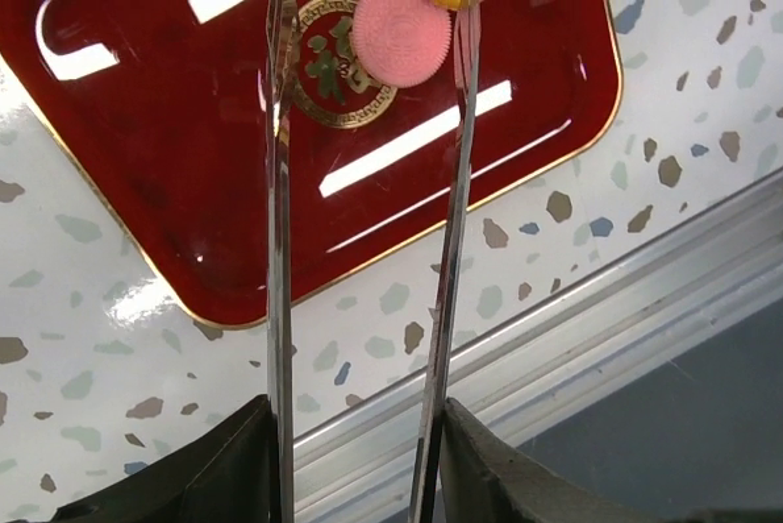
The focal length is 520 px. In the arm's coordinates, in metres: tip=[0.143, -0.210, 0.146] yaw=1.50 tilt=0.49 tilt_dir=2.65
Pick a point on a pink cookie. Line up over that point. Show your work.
Pink cookie: pixel (403, 37)
Where the gripper would land: (314, 276)
Gap right in the picture ≈ 0.045 m
Gap up in the picture ≈ 0.107 m
Picture right, in the arm's axes = (cos(yaw), sin(yaw)) = (cos(1.50), sin(1.50)) = (0.071, 0.997)
Picture up, in the arm's axes = (-sin(yaw), cos(yaw)) = (-0.997, 0.071)
Move = gap right × picture right + gap up × picture up = 0.045 × (0.071, 0.997) + 0.107 × (-0.997, 0.071) = (-0.103, 0.052) m
New position = tip + move = (0.143, -0.210) + (-0.103, 0.052) = (0.040, -0.158) m
Distance to move = √((-0.103)² + 0.052²) = 0.115 m
Lined up already (within 0.02 m)? 0.115 ≥ 0.02, so no
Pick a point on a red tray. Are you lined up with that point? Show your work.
Red tray: pixel (153, 158)
Where the gripper would land: (314, 276)
Gap right in the picture ≈ -0.069 m
Gap up in the picture ≈ 0.057 m
Picture right, in the arm's axes = (cos(yaw), sin(yaw)) = (cos(1.50), sin(1.50)) = (0.071, 0.997)
Picture up, in the arm's axes = (-sin(yaw), cos(yaw)) = (-0.997, 0.071)
Move = gap right × picture right + gap up × picture up = -0.069 × (0.071, 0.997) + 0.057 × (-0.997, 0.071) = (-0.062, -0.065) m
New position = tip + move = (0.143, -0.210) + (-0.062, -0.065) = (0.081, -0.275) m
Distance to move = √((-0.062)² + (-0.065)²) = 0.090 m
Lined up (within 0.02 m)? 0.090 ≥ 0.02, so no
